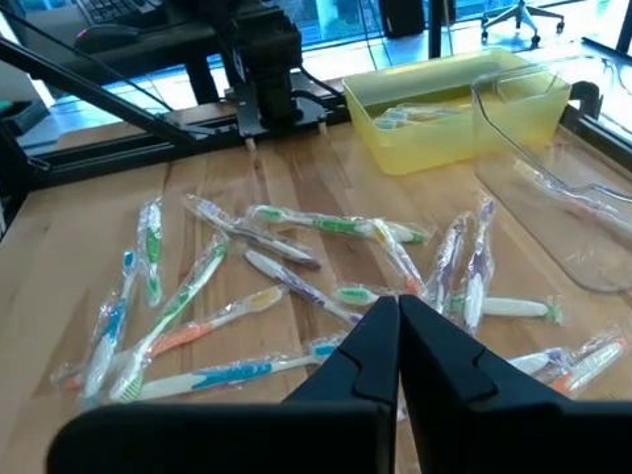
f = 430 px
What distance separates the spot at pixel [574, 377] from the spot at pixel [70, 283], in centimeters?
46.1
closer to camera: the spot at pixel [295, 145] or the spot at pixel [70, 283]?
spot at pixel [70, 283]
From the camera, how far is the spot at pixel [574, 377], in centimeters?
27.4
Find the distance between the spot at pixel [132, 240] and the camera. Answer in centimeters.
49.6
